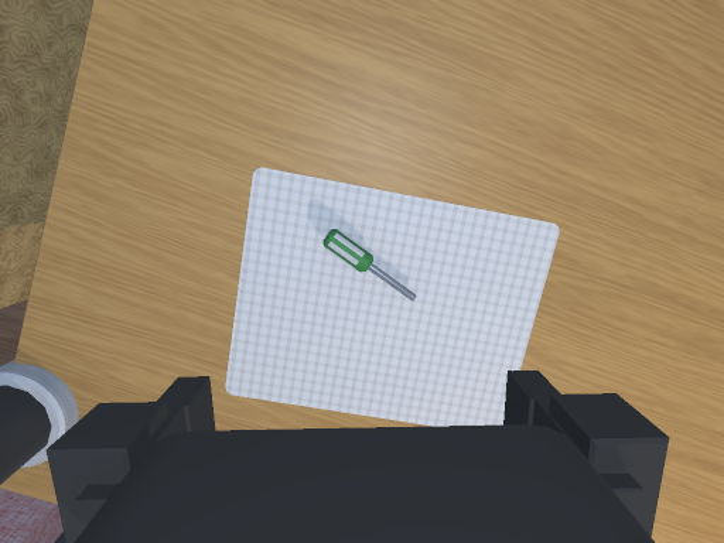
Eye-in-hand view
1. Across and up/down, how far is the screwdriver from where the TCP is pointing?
Right: 2 millimeters, then up: 18 millimeters
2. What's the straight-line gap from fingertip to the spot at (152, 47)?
308 millimeters
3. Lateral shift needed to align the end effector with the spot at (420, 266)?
Right: 53 millimeters
